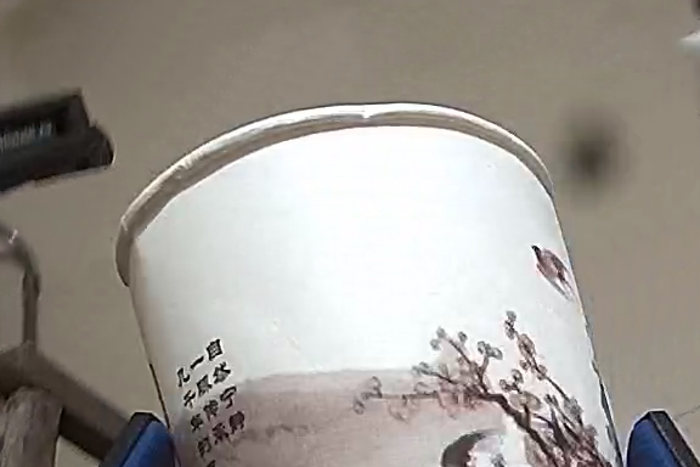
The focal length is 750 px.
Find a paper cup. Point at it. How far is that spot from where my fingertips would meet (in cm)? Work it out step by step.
Where the fingertips would meet: pixel (412, 435), depth ≈ 12.9 cm
Paper cup: pixel (355, 299), depth ≈ 10.8 cm
Forward = object depth − fingertip depth = 10.8 − 12.9 = -2.1 cm
Right of the fingertips ≈ -0.9 cm
Down from the fingertips ≈ -2.6 cm
Total distance = √(forward² + right² + down²) = √((-2.1)² + (-0.9)² + (-2.6)²) = 3.5 cm
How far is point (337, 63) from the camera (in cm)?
144.1
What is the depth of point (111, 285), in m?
1.146
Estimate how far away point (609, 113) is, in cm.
121.4
